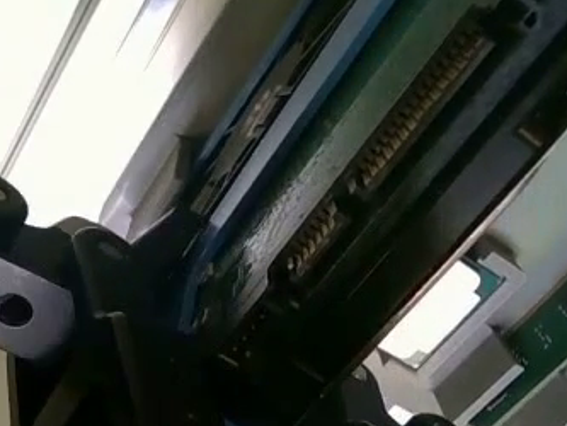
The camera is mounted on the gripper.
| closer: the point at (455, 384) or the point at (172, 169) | The point at (172, 169). |
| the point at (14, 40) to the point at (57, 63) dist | 1.5 cm. |
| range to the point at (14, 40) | 21.6 cm. |
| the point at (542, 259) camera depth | 25.6 cm. |
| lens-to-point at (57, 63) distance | 22.0 cm. |
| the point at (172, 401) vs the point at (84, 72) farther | The point at (84, 72). |
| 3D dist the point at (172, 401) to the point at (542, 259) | 20.7 cm. |
